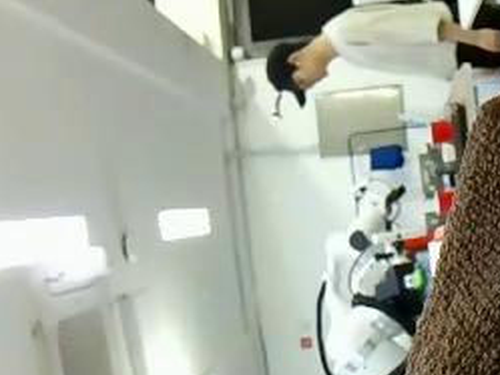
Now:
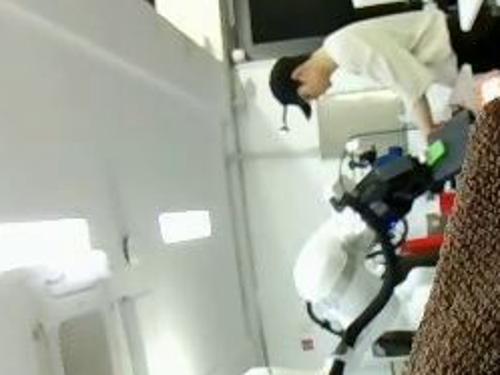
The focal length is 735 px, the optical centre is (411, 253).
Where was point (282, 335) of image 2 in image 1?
[280, 333]
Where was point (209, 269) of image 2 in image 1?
[208, 267]
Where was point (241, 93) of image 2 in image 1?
[241, 91]
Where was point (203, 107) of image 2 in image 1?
[202, 105]
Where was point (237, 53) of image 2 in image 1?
[237, 50]
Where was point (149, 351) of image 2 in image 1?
[147, 349]
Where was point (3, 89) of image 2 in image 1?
[2, 86]
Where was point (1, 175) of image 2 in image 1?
[0, 173]
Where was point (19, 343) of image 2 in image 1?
[17, 341]
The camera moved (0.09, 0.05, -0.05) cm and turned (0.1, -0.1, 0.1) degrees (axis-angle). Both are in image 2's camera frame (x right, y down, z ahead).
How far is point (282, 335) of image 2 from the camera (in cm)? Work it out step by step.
Same point in image 1: (280, 333)
Lens distortion: small
Corrected for the turn = (280, 333) rotated by (-0.1, 0.1, -0.1) degrees = (281, 335)
Shift in x = 281 - 282 = -1 px, too small to triangulate
Depth ≈ 629.0 cm
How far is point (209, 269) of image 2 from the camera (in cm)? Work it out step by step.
Same point in image 1: (208, 267)
Lens distortion: too large to triangulate
Depth ≈ 511.5 cm
